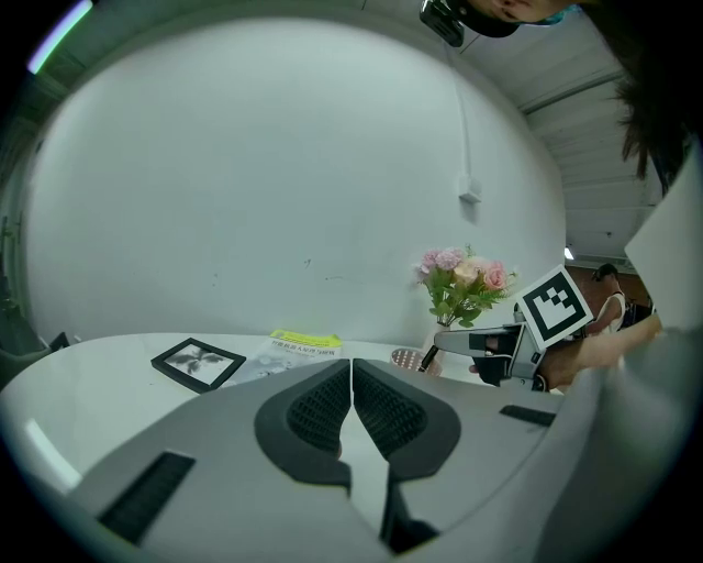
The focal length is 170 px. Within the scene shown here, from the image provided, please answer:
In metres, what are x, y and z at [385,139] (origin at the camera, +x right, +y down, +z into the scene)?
(0.110, -0.459, 0.439)

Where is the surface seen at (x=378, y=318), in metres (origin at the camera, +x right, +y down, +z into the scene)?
(0.086, 0.122, 0.515)

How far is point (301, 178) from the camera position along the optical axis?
404 mm

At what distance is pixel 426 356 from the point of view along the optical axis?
0.260m

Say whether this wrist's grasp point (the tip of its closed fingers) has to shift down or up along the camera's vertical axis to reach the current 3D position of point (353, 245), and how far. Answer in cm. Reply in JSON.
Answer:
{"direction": "up", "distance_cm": 15.1}

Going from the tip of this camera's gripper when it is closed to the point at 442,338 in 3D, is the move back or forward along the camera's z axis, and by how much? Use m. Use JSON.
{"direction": "forward", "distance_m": 0.112}

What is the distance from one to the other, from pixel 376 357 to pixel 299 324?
23.6 centimetres

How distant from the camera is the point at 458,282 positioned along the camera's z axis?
0.320 metres

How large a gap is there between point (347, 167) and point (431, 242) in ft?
1.179

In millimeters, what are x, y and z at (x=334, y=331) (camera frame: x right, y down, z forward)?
(-51, 156, 486)

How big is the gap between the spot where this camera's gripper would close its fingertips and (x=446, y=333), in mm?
172

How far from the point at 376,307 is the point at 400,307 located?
0.285ft

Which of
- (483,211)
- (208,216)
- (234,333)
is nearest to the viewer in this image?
(208,216)

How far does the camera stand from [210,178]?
1.106 ft

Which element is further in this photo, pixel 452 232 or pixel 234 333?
pixel 452 232

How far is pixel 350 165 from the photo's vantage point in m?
0.429

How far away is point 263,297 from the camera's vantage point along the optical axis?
0.424 metres

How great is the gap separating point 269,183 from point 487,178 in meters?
0.893

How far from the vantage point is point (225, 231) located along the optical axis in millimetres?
375

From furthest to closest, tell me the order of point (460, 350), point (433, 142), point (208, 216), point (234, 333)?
1. point (433, 142)
2. point (234, 333)
3. point (208, 216)
4. point (460, 350)

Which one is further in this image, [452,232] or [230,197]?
[452,232]

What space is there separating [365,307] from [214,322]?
0.453 metres

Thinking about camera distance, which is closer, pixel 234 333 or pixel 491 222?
pixel 234 333

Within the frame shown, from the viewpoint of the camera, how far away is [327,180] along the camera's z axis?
1.383ft

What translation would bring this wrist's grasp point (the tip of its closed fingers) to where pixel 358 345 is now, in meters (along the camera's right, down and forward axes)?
(0.014, 0.146, 0.372)

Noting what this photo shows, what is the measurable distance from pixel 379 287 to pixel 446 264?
21.7 centimetres

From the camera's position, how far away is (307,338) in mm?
437
